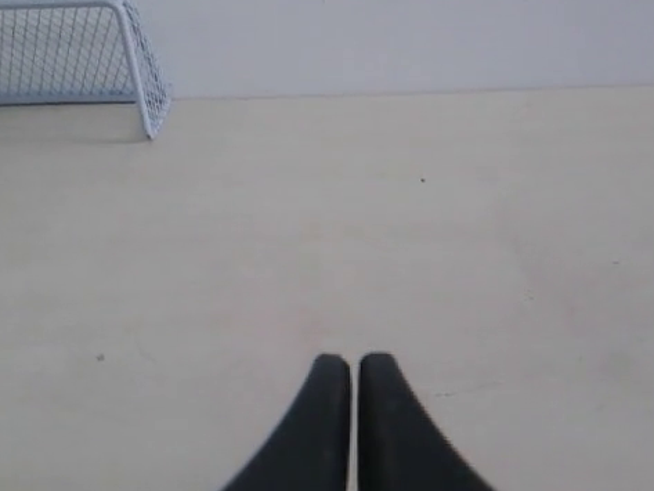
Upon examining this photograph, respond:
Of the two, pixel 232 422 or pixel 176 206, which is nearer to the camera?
pixel 232 422

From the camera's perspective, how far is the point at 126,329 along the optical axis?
408 mm

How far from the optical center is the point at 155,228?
49.3cm

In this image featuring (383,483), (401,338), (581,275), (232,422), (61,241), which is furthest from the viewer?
(61,241)

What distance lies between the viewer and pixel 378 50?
24.93 inches

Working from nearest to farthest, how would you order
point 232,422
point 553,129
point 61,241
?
point 232,422
point 61,241
point 553,129

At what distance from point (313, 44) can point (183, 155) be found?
0.163 meters

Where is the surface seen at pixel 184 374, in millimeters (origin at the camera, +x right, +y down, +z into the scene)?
(-76, 69, 377)

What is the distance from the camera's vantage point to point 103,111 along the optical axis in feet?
2.173

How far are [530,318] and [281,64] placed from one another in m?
0.368

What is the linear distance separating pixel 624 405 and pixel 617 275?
0.107 metres

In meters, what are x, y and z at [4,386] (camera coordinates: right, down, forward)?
(-0.170, 0.074, 0.377)

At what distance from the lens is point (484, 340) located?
383mm

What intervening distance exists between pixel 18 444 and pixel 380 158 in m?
0.336

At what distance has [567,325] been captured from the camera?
0.388 meters

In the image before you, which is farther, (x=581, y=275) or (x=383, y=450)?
(x=581, y=275)

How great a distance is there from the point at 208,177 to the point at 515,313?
272 millimetres

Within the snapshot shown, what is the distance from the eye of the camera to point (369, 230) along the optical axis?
47.8 cm

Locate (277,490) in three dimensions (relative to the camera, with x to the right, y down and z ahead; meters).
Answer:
(-0.005, 0.027, 0.076)

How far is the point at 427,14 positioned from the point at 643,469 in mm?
435

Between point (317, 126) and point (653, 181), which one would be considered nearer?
point (653, 181)

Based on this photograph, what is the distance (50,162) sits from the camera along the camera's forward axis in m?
0.583

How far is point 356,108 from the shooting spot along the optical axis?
646 millimetres
